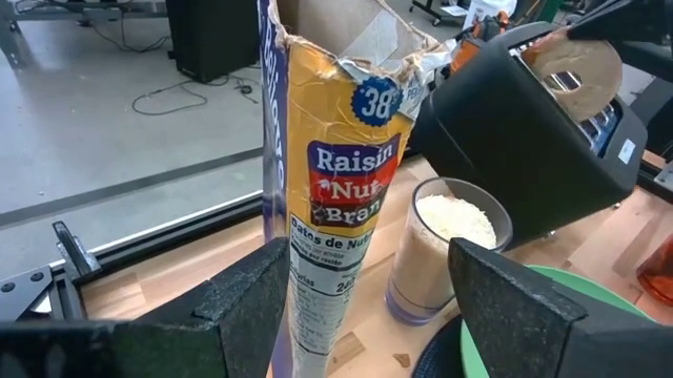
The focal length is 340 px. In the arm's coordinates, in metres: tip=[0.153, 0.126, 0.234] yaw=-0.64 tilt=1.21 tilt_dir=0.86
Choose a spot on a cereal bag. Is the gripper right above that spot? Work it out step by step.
Cereal bag: at (337, 200)
Going straight down, the gripper lands at: (370, 252)
Gap right in the picture ≈ -0.015 m
Gap up in the picture ≈ 0.003 m
Picture right, in the arm's axes = (cos(yaw), sin(yaw)) = (cos(-0.64), sin(-0.64)) = (0.802, -0.597)
Picture up, in the arm's axes = (-sin(yaw), cos(yaw)) = (0.597, 0.802)
Move = gap right × picture right + gap up × picture up = -0.015 × (0.802, -0.597) + 0.003 × (0.597, 0.802) = (-0.010, 0.011) m
Target = tip + move = (0.153, 0.126) + (-0.010, 0.011) = (0.143, 0.137) m
Length of the move = √((-0.010)² + 0.011²) = 0.015 m
Lined up (within 0.02 m)? 0.015 < 0.02, so yes
